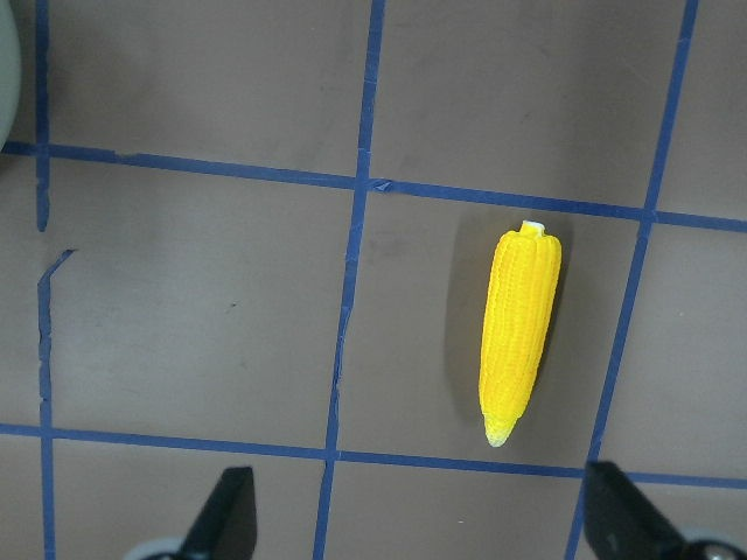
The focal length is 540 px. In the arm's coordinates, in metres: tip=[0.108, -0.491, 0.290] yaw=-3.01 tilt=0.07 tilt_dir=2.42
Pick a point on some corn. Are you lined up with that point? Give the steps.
Corn: pixel (525, 268)
Where the gripper would land: (375, 293)
Error right in the picture ≈ 0.112 m
Error up in the picture ≈ 0.024 m
Picture right, in the arm's axes = (cos(yaw), sin(yaw)) = (cos(-3.01), sin(-3.01)) = (-0.991, -0.131)
Picture up, in the arm's axes = (-sin(yaw), cos(yaw)) = (0.131, -0.991)
Move = error right × picture right + error up × picture up = 0.112 × (-0.991, -0.131) + 0.024 × (0.131, -0.991) = (-0.108, -0.038) m
New position = tip + move = (0.108, -0.491) + (-0.108, -0.038) = (0.000, -0.529) m
Length of the move = √((-0.108)² + (-0.038)²) = 0.114 m
Lined up (within 0.02 m)? 0.114 ≥ 0.02, so no
